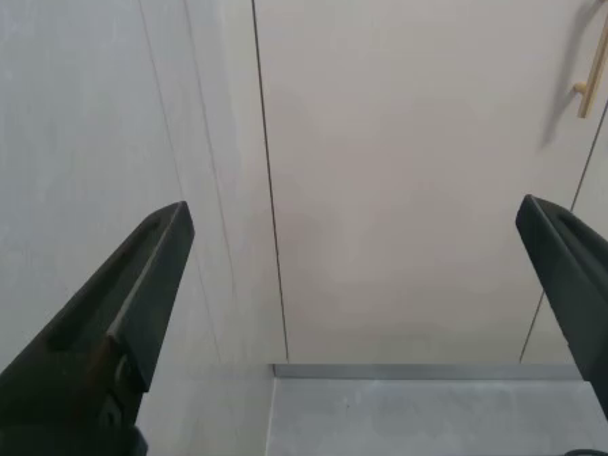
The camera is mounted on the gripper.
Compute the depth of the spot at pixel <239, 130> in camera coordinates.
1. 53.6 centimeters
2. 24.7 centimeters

1

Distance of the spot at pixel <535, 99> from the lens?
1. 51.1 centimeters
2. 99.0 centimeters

1

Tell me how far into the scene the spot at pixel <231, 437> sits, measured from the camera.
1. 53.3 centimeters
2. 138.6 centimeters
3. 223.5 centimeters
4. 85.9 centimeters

1

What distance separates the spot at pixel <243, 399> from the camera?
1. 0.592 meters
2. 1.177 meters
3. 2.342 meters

1

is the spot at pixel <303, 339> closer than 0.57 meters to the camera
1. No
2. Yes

1

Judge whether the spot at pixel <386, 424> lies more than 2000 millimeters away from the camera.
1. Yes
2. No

2

